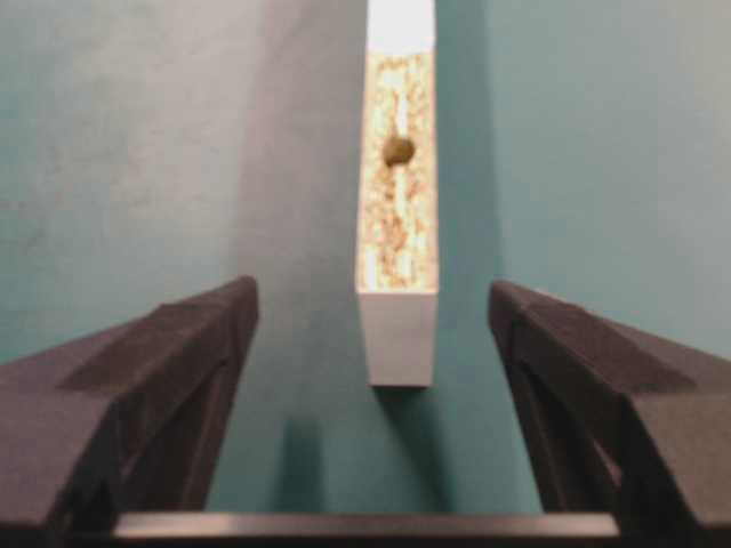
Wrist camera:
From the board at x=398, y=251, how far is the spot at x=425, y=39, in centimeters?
Estimated: 6.8 cm.
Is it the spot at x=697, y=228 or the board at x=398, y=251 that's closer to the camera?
The board at x=398, y=251 is closest.
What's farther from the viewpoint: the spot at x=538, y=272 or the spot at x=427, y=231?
The spot at x=538, y=272 is further.
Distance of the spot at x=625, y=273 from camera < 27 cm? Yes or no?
Yes
